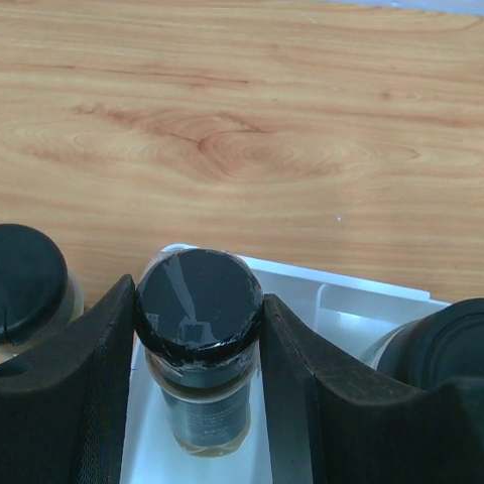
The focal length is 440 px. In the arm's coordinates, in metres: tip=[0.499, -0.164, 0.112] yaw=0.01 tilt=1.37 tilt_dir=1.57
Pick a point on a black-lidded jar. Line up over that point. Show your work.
Black-lidded jar: at (200, 296)
Spot straight below the gripper: (210, 300)
Gap right in the picture ≈ -0.004 m
Gap up in the picture ≈ -0.006 m
Picture right, in the arm's axes = (cos(yaw), sin(yaw)) = (cos(0.01), sin(0.01)) = (1.000, 0.010)
Picture up, in the arm's axes = (-sin(yaw), cos(yaw)) = (-0.010, 1.000)
Move = gap right · picture right + gap up · picture up = -0.004 · (1.000, 0.010) + (-0.006) · (-0.010, 1.000) = (-0.004, -0.006) m
Goal = tip + move = (0.499, -0.164) + (-0.004, -0.006) = (0.495, -0.170) m
Distance to move = √((-0.004)² + (-0.006)²) = 0.007 m
Already lined up (within 0.02 m)? 0.007 < 0.02, so yes
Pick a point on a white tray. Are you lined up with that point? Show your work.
White tray: at (351, 308)
Spot straight below the gripper: (210, 300)
Gap right in the picture ≈ 0.080 m
Gap up in the picture ≈ 0.029 m
Picture right, in the arm's axes = (cos(yaw), sin(yaw)) = (cos(0.01), sin(0.01)) = (1.000, 0.010)
Picture up, in the arm's axes = (-sin(yaw), cos(yaw)) = (-0.010, 1.000)
Move = gap right · picture right + gap up · picture up = 0.080 · (1.000, 0.010) + 0.029 · (-0.010, 1.000) = (0.080, 0.030) m
Goal = tip + move = (0.499, -0.164) + (0.080, 0.030) = (0.579, -0.134) m
Distance to move = √(0.080² + 0.030²) = 0.085 m
Lined up (within 0.02 m)? 0.085 ≥ 0.02, so no
